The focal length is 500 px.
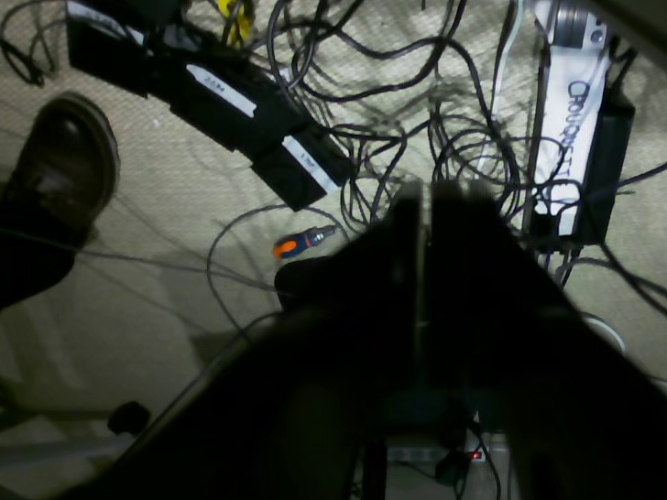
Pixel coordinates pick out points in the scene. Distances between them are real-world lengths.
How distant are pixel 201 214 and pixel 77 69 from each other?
0.900ft

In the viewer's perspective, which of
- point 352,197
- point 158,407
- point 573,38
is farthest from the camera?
point 158,407

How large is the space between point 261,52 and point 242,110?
3.22 inches

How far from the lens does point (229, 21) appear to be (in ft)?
1.982

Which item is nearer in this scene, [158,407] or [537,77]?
[537,77]

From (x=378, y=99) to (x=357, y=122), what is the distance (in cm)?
4.9

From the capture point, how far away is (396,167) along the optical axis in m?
0.788

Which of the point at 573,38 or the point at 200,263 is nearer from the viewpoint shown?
the point at 573,38

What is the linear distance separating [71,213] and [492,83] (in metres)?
0.673

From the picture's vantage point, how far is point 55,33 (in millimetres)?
787

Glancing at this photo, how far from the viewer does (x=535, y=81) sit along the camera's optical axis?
0.661 m

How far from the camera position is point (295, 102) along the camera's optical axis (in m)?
0.729

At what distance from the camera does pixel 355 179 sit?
31.79 inches

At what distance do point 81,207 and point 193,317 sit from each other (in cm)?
29.4

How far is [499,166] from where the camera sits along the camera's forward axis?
0.744m

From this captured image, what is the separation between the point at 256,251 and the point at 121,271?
0.277 meters

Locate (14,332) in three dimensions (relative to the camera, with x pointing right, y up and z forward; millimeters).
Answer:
(-651, -173, 1210)

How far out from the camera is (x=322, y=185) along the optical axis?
2.566 feet

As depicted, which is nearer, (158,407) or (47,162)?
(47,162)

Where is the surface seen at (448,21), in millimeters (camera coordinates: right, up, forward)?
(154, 309, 651)

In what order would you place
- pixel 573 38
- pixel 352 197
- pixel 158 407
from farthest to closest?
pixel 158 407 > pixel 352 197 > pixel 573 38

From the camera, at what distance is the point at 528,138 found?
685 millimetres

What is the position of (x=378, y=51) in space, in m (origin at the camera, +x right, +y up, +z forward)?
(0.065, 0.280, 0.702)
